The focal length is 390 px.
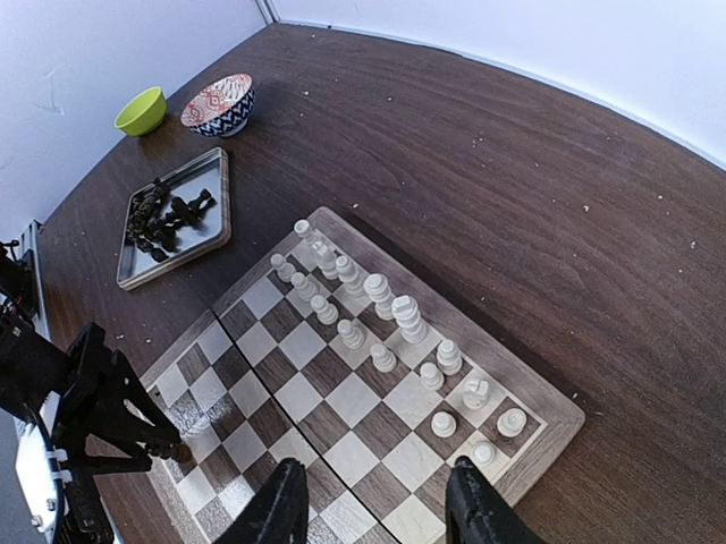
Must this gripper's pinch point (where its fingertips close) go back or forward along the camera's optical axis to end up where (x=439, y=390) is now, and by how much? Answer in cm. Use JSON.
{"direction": "forward", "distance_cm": 15.6}

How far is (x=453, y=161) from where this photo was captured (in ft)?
1.250

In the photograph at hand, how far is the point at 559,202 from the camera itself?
32.5 cm

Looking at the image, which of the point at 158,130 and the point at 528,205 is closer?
the point at 528,205

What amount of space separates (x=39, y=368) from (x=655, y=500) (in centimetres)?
41.1

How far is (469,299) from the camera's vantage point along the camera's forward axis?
0.992 ft

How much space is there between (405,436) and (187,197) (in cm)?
40.7

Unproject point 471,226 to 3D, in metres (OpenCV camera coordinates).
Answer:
(0.092, -0.039, 0.336)

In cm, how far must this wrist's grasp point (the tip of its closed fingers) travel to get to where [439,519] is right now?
15.8

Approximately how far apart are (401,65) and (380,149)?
0.604 feet

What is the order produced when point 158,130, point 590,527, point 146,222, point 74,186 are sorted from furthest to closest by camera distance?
point 74,186 → point 158,130 → point 146,222 → point 590,527

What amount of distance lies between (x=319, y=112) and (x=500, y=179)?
0.265 m

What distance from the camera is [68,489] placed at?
0.439 ft

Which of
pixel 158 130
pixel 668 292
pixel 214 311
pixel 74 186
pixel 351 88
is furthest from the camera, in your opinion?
pixel 74 186

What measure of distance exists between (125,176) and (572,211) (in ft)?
2.186

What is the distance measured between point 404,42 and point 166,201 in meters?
0.434

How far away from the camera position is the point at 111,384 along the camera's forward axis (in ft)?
0.644

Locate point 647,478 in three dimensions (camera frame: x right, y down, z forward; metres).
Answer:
(0.197, 0.148, 0.194)

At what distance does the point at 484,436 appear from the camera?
0.738ft

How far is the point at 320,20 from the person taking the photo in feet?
2.220

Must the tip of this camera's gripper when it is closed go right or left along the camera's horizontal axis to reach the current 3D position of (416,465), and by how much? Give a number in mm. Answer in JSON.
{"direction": "right", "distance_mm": 29}

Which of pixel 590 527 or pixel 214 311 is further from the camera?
pixel 214 311

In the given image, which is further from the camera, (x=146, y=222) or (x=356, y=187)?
(x=146, y=222)

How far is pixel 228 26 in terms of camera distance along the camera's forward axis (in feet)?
2.378

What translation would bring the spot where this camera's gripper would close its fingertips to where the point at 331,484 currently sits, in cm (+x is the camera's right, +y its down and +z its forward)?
(-2.7, 9.1, 14.0)

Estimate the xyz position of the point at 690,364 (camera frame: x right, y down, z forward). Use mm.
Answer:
(251, 75, 222)

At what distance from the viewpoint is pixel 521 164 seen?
357mm
